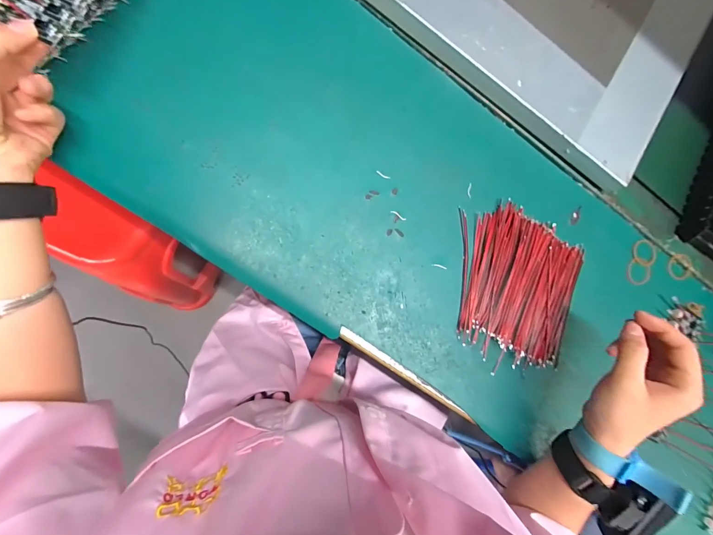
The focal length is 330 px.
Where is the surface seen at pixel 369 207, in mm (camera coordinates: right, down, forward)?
(13, -62, 346)

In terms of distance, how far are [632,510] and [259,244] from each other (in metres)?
0.399

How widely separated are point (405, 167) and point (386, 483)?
11.32 inches

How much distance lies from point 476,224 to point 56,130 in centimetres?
38.7

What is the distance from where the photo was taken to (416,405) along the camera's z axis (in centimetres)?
46.3

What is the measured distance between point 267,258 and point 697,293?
0.545 metres

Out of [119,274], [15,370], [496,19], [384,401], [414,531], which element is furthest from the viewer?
[119,274]

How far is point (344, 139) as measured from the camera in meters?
0.349

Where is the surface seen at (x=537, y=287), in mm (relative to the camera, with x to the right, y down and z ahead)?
(199, 22, 365)

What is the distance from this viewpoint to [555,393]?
0.380m

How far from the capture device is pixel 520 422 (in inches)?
14.69

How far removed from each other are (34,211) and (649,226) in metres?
0.609

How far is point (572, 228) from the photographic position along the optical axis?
0.396 metres

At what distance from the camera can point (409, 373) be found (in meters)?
0.349

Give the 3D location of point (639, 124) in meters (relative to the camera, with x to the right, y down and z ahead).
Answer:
(0.327, -0.165, 0.385)

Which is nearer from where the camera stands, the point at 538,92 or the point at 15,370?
the point at 15,370

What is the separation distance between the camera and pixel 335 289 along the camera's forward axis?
335mm

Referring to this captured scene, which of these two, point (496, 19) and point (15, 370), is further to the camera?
point (496, 19)

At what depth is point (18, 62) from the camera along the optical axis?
240 millimetres

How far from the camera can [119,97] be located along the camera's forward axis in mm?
307

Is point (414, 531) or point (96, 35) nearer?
point (414, 531)

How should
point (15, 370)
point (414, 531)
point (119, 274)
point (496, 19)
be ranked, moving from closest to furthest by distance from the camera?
point (414, 531) → point (15, 370) → point (496, 19) → point (119, 274)

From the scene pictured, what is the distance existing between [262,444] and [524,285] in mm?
300
